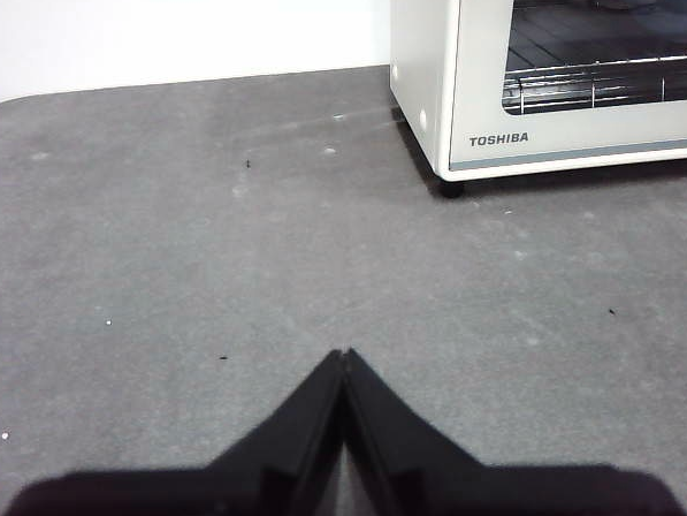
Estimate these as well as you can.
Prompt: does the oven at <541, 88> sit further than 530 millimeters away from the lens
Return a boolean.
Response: false

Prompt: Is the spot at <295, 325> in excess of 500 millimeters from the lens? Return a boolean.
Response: false

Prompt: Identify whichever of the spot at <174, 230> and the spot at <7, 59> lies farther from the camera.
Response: the spot at <7, 59>

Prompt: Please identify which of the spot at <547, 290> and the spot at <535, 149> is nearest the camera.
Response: the spot at <547, 290>

